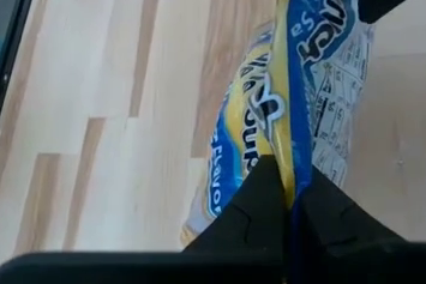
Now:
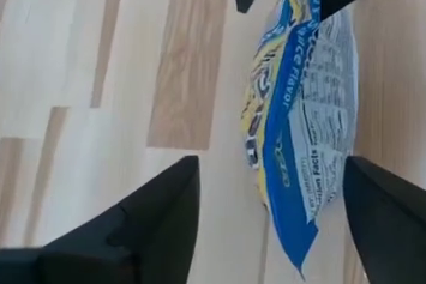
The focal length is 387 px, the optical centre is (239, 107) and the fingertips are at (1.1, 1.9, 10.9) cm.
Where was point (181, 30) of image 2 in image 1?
[226, 25]
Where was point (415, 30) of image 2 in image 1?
out of view
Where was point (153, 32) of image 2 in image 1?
[194, 30]
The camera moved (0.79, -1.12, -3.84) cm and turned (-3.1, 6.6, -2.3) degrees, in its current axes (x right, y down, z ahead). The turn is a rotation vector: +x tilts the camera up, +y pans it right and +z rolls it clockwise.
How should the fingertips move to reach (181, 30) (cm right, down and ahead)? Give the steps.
Same point in image 1: (226, 25)
Lens distortion: small
Without the rotation = (226, 25) rotated by (3.1, -6.6, 2.3) degrees = (184, 0)
Parallax in y = 0 - 30 = -30 px
Pixels from centre = 0 - 107 = -107 px
Depth = (focal length * move down - pixels from centre * move ahead) / parallax = (387 * (-1.12) - (-107) * (-3.84)) / (-30) = (-433.44 - 410.88) / (-30) = -844.32 / (-30) = 28.1 cm
Right of the camera = (x - centre x) * depth / focal length = (181 - 239) * 28.1 / 387 = -4.2 cm
Down from the camera = (y - centre y) * depth / focal length = (30 - 107) * 28.1 / 387 = -5.6 cm
From the fingertips = (right, down, depth) - fingertips = (-4.2, -5.6, 28.1) - (1.1, 1.9, 10.9) = (-5.3, -7.5, 17.2) cm
Would closing now pinch that exact spot? no
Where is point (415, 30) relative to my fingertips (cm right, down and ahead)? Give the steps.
Same point in image 1: out of view, so can't triangulate
Depth: about 23.8 cm
Right of the camera = (x - centre x) * depth / focal length = (415 - 239) * 23.8 / 387 = 10.8 cm
Down from the camera = (y - centre y) * depth / focal length = (30 - 107) * 23.8 / 387 = -4.7 cm
From the fingertips = (right, down, depth) - fingertips = (10.8, -4.7, 23.8) - (1.1, 1.9, 10.9) = (9.7, -6.6, 12.9) cm
Would closing now pinch that exact spot? no
